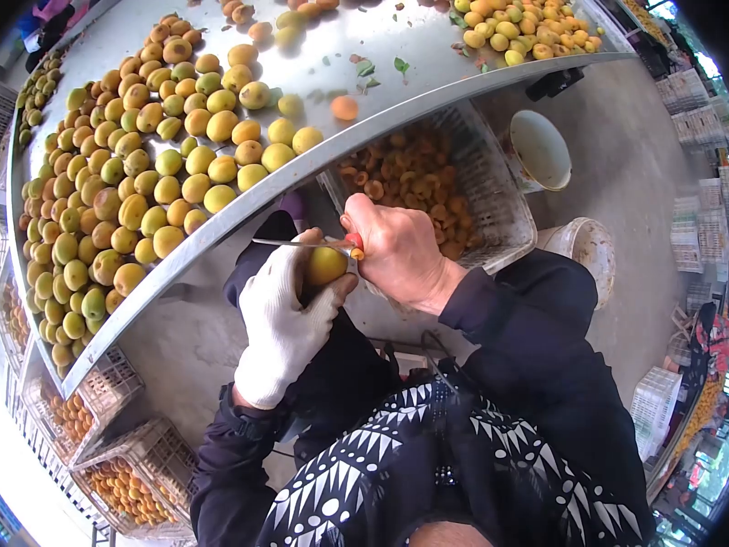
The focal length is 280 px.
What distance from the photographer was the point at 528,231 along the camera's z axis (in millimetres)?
528

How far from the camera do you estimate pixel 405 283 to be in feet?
0.80

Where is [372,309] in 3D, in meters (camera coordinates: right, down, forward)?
(0.022, 0.097, 0.749)

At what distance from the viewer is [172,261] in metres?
0.26

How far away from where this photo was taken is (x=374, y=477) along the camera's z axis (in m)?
0.18

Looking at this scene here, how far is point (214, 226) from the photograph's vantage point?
10.65 inches

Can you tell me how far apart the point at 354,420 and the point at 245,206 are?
0.34 metres

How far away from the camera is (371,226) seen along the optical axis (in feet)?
0.74

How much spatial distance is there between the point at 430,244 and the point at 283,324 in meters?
0.15

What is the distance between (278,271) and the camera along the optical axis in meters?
0.21

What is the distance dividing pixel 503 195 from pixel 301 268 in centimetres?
52.2

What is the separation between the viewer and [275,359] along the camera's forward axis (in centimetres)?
21.7

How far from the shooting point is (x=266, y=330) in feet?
0.67

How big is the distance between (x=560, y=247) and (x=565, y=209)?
0.934 ft

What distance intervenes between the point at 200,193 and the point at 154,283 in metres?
0.12

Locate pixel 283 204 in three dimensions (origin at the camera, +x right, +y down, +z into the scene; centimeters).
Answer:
(-20.8, -18.0, 69.5)

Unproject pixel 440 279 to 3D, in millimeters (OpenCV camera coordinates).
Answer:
(70, 5, 252)

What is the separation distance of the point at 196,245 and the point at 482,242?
679 mm
